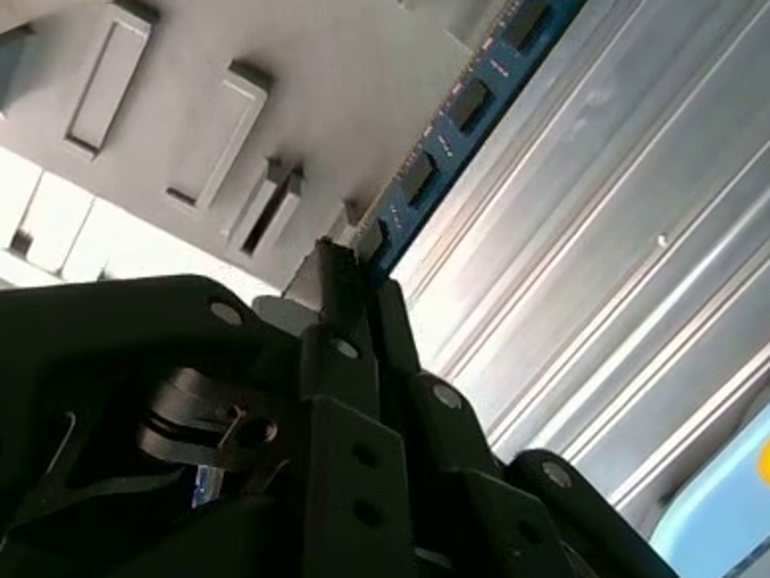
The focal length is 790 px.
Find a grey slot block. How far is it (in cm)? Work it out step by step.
Location: (125, 30)
Opposite edges: (83, 148), (135, 3)
Span in the image = sqrt((135 - 83)^2 + (148 - 3)^2) = 154 px
True span ≈ 5.7 cm
Distance = focal length * true span / span in the image = 790 * 5.7 / 154 = 29.2 cm
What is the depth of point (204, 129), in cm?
30.1
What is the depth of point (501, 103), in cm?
14.4
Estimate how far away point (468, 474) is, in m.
0.105
